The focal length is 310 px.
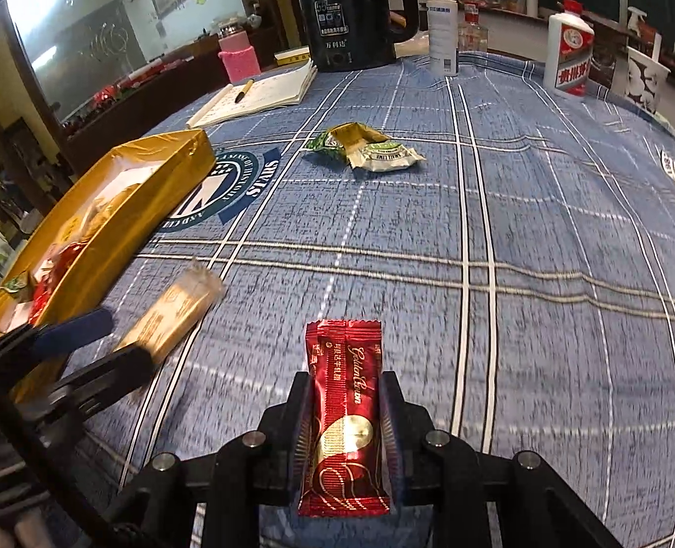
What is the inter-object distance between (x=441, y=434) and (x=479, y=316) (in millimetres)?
76

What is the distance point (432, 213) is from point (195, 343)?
0.16 m

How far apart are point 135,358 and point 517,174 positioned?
267mm

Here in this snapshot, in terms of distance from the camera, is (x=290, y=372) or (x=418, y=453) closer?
(x=418, y=453)

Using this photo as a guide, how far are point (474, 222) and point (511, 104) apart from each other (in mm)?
250

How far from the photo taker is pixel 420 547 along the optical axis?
0.08 metres

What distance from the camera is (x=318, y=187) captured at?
22.0 centimetres

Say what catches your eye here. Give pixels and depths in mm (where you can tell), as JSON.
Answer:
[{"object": "black kettle", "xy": [349, 17]}, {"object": "glass-fronted cabinet", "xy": [101, 31]}, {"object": "round table", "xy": [522, 274], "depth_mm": 145}, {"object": "white bottle", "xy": [570, 48]}, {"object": "open notebook", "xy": [260, 93], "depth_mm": 412}]

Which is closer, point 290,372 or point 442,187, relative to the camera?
point 290,372

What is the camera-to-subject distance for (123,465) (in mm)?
111

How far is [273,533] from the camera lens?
88 millimetres

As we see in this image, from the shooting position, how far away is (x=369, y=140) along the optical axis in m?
0.23

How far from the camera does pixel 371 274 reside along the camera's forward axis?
0.530 ft

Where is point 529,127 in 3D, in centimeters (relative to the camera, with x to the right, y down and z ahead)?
(18.5, -14.9, 23.0)

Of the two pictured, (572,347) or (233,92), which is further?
(233,92)

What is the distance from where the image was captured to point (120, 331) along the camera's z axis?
169 mm

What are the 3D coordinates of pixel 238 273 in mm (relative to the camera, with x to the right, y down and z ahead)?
(-60, -1, 178)

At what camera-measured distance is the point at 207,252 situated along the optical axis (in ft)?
0.64
